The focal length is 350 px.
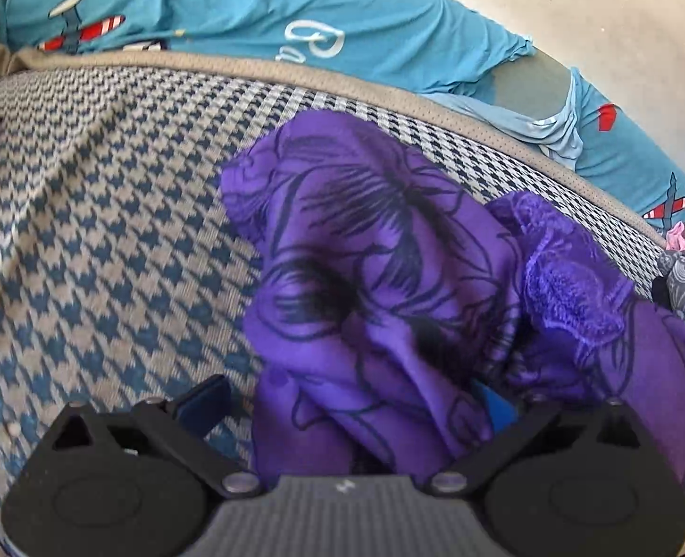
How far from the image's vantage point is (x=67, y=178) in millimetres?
197

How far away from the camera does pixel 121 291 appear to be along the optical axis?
16.6 cm

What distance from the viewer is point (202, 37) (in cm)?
34.3

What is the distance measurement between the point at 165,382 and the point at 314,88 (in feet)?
1.211

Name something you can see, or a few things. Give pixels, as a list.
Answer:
- purple garment (384, 272)

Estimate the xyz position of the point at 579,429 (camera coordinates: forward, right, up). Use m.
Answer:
(0.070, 0.061, -0.038)

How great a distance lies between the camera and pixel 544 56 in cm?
38.8

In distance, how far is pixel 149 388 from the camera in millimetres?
140

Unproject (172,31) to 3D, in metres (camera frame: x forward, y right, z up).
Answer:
(0.329, -0.216, 0.320)

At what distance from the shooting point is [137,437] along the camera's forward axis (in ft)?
0.244

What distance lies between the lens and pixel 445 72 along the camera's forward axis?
1.297ft

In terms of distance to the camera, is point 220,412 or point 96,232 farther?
point 96,232

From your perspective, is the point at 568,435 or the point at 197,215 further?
the point at 197,215

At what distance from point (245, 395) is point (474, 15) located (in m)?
0.520

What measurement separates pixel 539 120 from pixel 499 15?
0.619 ft

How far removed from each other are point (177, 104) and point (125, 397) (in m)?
0.285

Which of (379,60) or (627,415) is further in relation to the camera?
(379,60)

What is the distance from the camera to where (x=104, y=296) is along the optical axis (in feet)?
0.525
